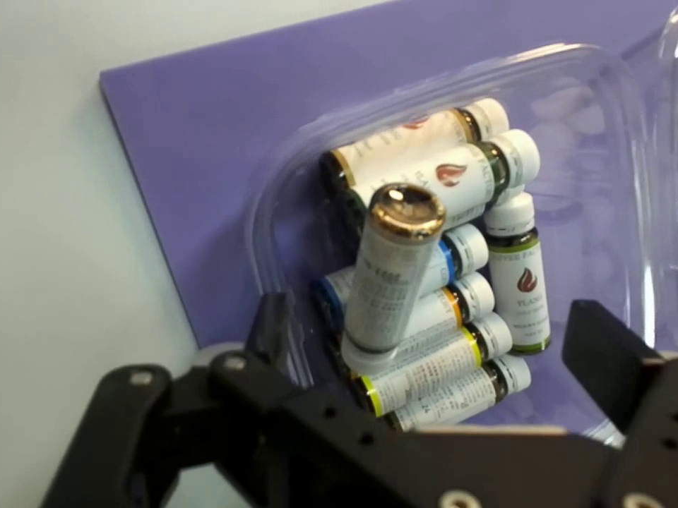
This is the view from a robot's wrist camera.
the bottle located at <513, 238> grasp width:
2.4 centimetres
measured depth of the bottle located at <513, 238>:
23.4 centimetres
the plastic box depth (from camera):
27.2 centimetres
